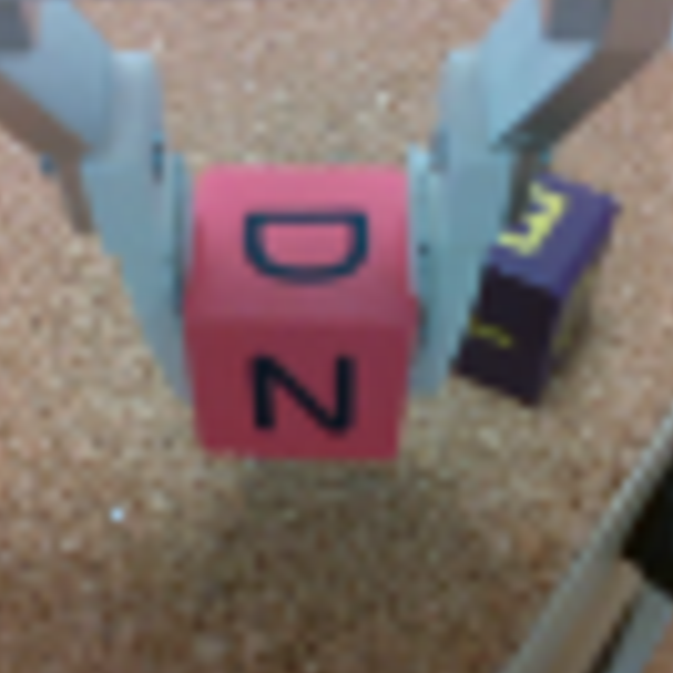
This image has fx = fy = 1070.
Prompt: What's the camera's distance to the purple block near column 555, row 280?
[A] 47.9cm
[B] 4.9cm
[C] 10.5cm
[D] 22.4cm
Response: D

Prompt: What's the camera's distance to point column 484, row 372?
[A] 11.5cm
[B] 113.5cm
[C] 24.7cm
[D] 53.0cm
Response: C

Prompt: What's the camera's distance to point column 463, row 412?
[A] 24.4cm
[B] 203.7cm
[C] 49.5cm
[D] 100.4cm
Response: A

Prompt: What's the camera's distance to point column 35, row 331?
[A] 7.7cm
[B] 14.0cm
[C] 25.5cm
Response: C

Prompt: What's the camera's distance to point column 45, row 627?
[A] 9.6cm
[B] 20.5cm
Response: B

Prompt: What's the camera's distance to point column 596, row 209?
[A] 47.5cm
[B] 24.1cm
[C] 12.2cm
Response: B

